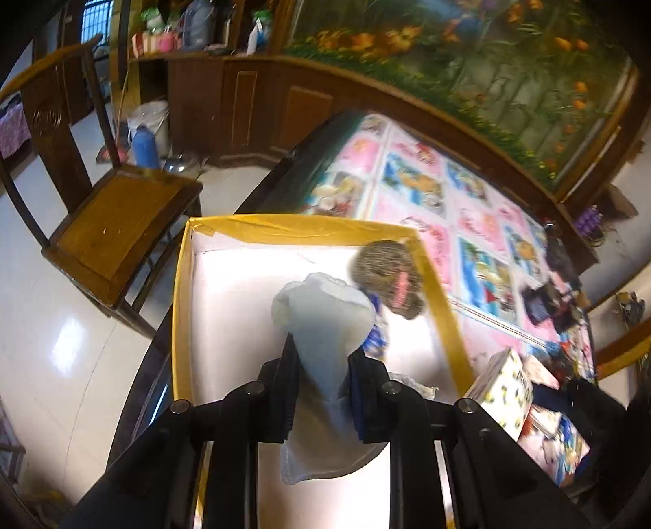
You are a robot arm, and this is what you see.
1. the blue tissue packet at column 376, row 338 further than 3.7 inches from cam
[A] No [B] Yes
B
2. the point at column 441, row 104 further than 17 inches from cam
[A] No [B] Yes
B
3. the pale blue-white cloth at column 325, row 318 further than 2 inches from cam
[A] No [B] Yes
B
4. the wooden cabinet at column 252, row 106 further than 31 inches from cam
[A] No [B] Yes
B
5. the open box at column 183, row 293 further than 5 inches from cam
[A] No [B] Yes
B
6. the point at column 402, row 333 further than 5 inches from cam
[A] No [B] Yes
B
